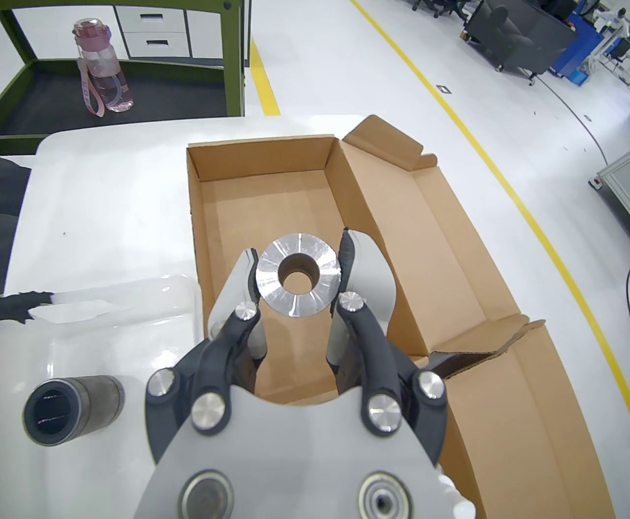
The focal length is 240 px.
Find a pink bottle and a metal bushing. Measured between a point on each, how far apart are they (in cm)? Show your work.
Pink bottle: at (92, 37), depth ~ 47.5 cm
Metal bushing: at (302, 253), depth ~ 11.5 cm
Offset in the image plane ~ 69.0 cm
Depth offset = 47.5 - 11.5 = 36.0 cm
Total distance = sqrt(offset in the image plane**2 + depth offset**2) = sqrt(69.0**2 + 36.0**2) = 77.8 cm
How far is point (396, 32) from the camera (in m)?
2.23
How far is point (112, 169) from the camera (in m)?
0.35
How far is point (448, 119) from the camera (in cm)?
167.6
